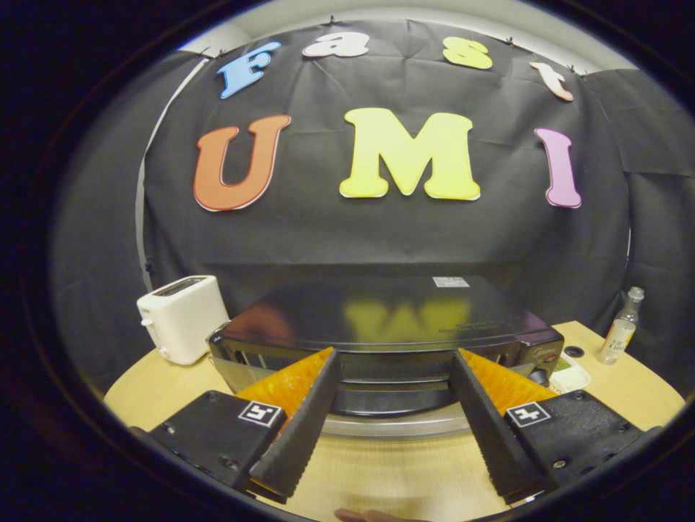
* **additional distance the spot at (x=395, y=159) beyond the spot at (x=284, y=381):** 40.8 cm
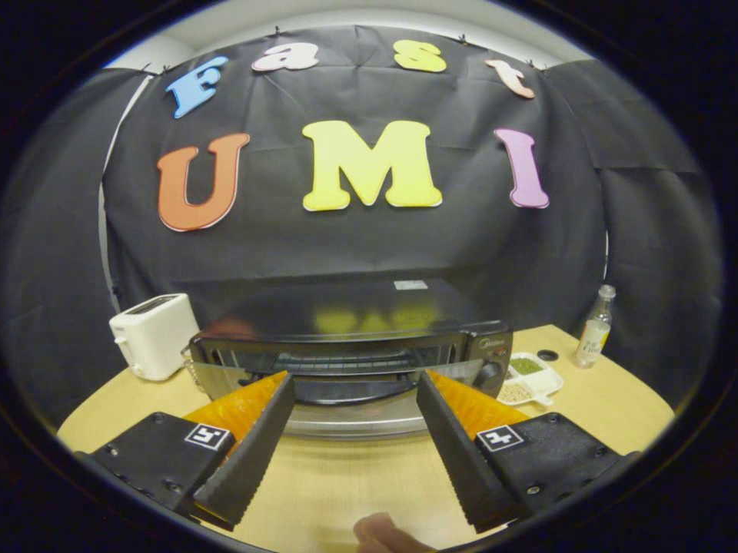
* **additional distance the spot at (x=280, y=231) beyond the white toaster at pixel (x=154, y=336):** 24.3 cm
